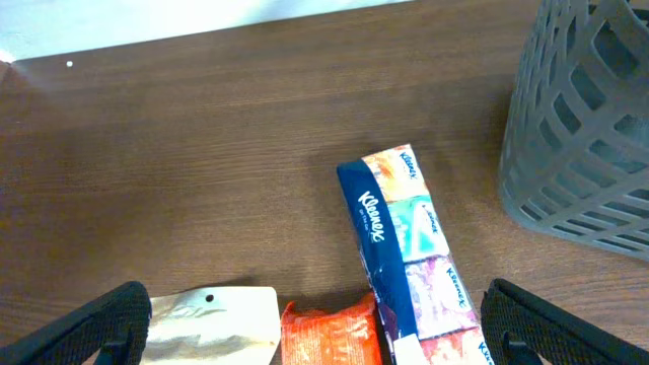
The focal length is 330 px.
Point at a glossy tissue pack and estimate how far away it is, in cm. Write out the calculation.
Location: (429, 318)
Edge pixels: (369, 280), (449, 252)
Apparent size = √((449 - 369)² + (280 - 252)²) = 85 px
Real size ≈ 6.8 cm
Depth = focal length · real size / apparent size = 330 · 6.8 / 85 = 26.4 cm
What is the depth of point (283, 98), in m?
0.418
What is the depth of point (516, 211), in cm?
29.2
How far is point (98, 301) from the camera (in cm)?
7.4
